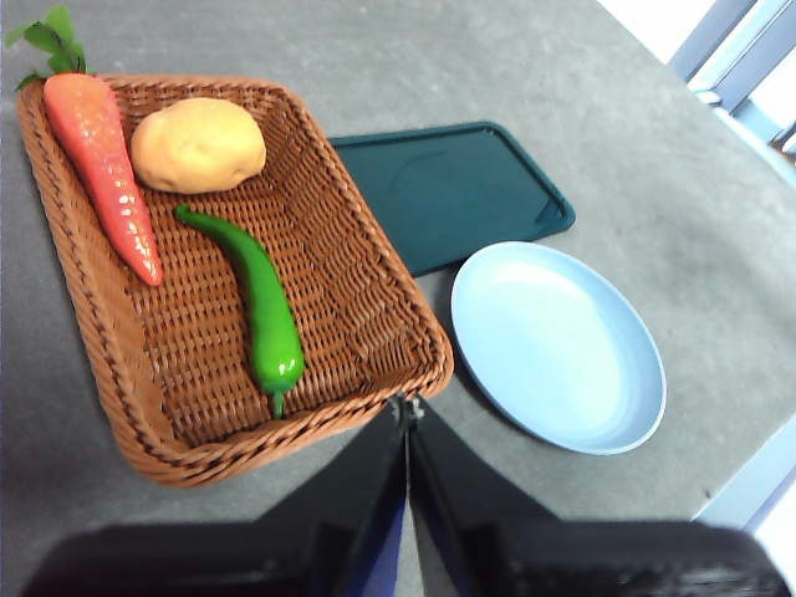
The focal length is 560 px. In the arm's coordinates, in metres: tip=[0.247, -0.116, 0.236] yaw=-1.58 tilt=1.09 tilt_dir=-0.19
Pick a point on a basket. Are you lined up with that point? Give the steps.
Basket: pixel (361, 311)
Going straight down, the gripper lands: below the picture
Error right in the picture ≈ 0.032 m
Error up in the picture ≈ 0.186 m
Picture right, in the arm's axes = (cos(yaw), sin(yaw)) = (cos(-1.58), sin(-1.58)) = (-0.009, -1.000)
Picture up, in the arm's axes = (-sin(yaw), cos(yaw)) = (1.000, -0.009)
Move = error right × picture right + error up × picture up = 0.032 × (-0.009, -1.000) + 0.186 × (1.000, -0.009) = (0.186, -0.034) m
Target = tip + move = (0.247, -0.116) + (0.186, -0.034) = (0.433, -0.150) m
Distance to move = √(0.186² + (-0.034)²) = 0.189 m
Lined up (within 0.02 m)? 0.189 ≥ 0.02, so no
